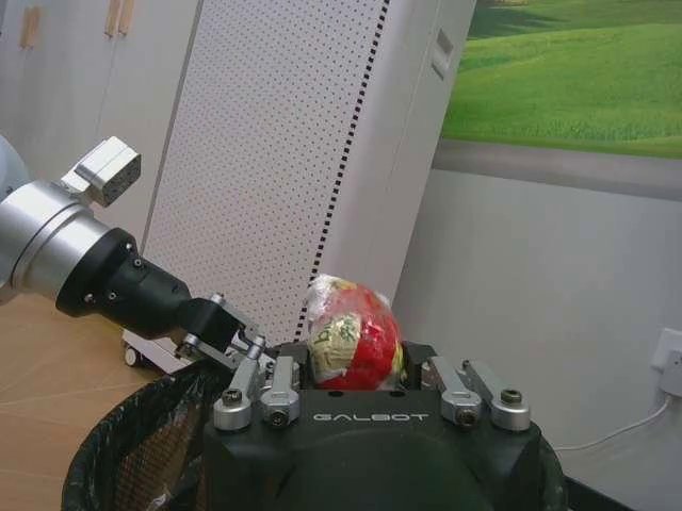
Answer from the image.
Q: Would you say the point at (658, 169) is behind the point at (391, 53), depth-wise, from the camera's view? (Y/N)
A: Y
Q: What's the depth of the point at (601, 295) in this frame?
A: 91cm
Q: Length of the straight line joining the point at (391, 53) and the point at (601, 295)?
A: 69cm
